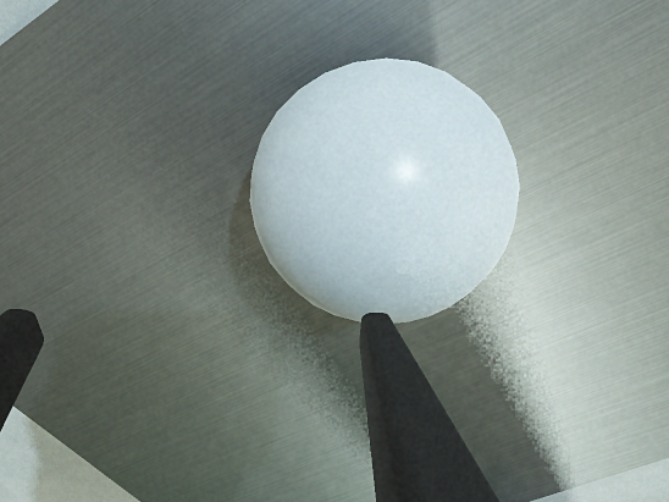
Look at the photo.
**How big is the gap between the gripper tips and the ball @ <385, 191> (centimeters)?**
4.6 centimeters

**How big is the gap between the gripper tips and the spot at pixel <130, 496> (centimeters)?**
20.9 centimeters

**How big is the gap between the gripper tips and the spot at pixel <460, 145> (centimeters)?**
6.3 centimeters

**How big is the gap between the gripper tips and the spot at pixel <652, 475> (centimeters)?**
27.4 centimeters

